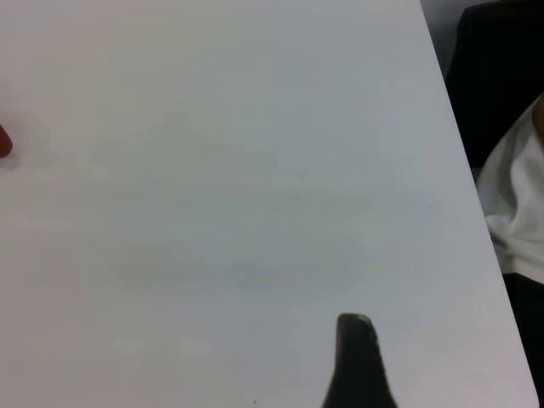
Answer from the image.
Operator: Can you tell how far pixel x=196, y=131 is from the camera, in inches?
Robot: About 22.6 inches.
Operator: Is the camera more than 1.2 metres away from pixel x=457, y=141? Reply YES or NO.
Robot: NO.
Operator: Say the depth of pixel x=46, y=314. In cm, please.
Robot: About 46.1 centimetres.
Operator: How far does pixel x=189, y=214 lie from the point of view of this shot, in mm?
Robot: About 522 millimetres.
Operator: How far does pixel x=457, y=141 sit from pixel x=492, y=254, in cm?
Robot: About 14.2 centimetres.
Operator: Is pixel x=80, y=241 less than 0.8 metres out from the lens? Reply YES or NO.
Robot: YES.
